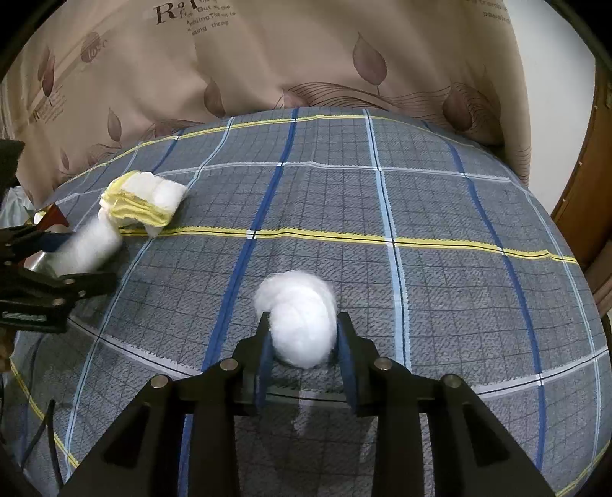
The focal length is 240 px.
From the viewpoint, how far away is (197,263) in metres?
0.159

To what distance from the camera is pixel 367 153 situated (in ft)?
0.805

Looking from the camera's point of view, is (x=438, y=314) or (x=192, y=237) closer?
(x=438, y=314)

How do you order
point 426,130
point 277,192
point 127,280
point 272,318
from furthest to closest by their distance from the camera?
point 426,130 → point 277,192 → point 127,280 → point 272,318

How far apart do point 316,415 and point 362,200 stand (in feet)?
0.542

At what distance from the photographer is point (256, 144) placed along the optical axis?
27.9 centimetres

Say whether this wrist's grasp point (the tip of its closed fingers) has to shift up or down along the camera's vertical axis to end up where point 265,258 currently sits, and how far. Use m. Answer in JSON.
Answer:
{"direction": "up", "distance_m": 0.037}

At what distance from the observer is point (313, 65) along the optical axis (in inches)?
10.64

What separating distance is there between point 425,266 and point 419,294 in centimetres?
2.4

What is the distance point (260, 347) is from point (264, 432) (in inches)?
1.89

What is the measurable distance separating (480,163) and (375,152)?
0.143 metres

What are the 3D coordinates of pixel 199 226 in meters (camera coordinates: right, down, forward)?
(-0.090, -0.028, 0.185)

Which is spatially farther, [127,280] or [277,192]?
[277,192]

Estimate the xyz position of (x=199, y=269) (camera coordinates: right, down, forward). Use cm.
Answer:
(-7.5, 0.7, 15.6)

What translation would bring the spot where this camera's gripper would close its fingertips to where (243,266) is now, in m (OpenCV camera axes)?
(-0.043, -0.032, 0.026)

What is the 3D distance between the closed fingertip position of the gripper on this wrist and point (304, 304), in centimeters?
3.2

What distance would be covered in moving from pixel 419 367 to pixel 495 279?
93mm

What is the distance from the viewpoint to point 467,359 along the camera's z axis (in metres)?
0.100

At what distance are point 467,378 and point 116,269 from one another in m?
0.273

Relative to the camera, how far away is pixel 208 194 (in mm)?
217

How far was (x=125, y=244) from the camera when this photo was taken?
0.596ft

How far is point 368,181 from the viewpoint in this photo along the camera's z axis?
211 mm

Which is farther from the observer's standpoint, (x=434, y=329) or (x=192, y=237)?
(x=192, y=237)

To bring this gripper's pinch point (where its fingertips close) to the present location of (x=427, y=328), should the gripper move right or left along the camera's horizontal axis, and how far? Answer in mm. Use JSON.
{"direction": "right", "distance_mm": 68}

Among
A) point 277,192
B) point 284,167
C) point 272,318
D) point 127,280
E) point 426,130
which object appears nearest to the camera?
point 272,318

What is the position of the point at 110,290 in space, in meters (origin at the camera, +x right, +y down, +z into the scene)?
(-0.154, 0.025, 0.138)

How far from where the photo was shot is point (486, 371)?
9.2 centimetres
